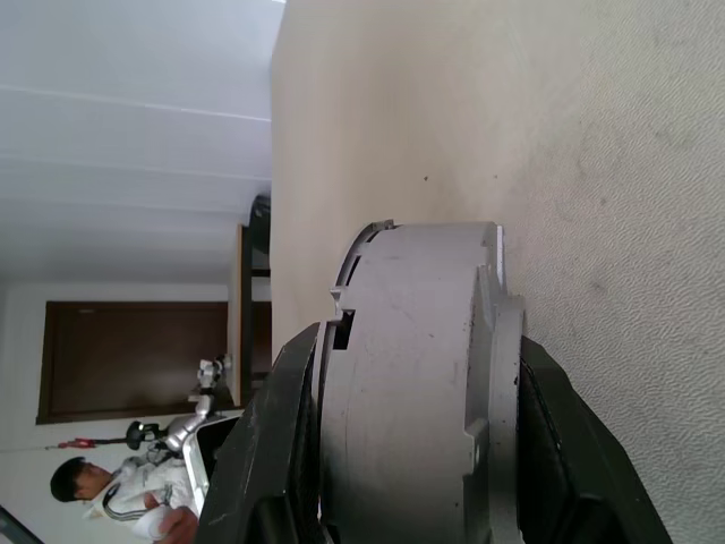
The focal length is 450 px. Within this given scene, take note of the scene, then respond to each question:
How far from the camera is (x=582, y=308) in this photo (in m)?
0.13

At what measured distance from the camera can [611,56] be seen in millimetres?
134

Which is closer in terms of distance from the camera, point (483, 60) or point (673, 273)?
point (673, 273)

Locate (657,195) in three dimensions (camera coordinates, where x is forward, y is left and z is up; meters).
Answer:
(0.114, -0.077, 0.020)

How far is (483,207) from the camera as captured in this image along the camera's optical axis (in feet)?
0.63

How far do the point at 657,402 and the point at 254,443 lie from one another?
0.321ft

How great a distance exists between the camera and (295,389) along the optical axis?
0.238 feet

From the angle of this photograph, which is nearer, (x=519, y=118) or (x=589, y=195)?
(x=589, y=195)

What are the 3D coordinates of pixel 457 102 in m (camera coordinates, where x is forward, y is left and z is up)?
(0.220, -0.049, 0.084)

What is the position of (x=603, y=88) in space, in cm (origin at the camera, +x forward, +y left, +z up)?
(13.6, -7.6, 5.7)

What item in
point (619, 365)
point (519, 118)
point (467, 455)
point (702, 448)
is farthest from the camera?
point (519, 118)

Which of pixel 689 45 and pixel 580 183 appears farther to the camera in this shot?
pixel 580 183

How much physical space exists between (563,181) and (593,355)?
58 mm

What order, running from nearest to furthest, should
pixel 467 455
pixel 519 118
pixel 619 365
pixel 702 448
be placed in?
pixel 467 455 < pixel 702 448 < pixel 619 365 < pixel 519 118

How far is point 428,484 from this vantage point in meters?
0.07

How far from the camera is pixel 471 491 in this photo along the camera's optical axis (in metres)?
0.07

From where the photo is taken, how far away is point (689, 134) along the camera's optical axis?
0.11 m

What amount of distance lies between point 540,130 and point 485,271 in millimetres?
107

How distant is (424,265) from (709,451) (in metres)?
0.08

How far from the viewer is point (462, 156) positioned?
0.696 feet

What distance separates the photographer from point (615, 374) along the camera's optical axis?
0.12 m

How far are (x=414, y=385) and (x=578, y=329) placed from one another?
8.5 cm

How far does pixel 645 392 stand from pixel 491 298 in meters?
0.06
